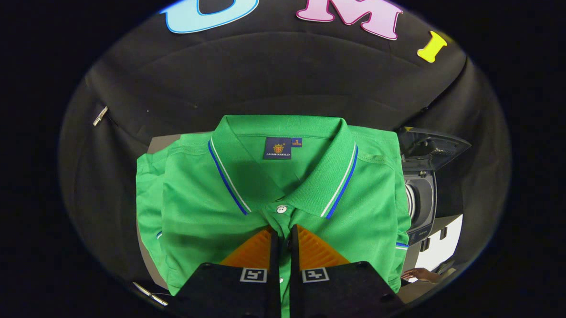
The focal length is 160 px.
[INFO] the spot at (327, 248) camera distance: 0.090 m
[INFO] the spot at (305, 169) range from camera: 0.164 m
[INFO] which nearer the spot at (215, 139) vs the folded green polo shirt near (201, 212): the folded green polo shirt near (201, 212)
